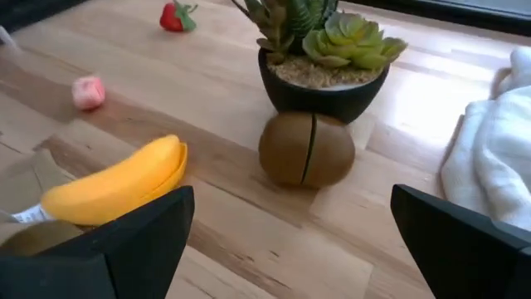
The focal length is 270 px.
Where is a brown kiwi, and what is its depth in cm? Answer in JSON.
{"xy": [307, 149], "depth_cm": 16.9}
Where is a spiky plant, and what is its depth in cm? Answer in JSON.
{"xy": [342, 45], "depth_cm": 18.3}
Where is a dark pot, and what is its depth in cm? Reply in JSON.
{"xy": [342, 104], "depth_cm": 18.6}
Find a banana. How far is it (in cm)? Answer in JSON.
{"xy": [89, 202], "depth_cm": 16.3}
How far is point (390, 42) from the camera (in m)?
0.187
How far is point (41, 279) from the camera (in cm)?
4.4
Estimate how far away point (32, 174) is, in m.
0.207
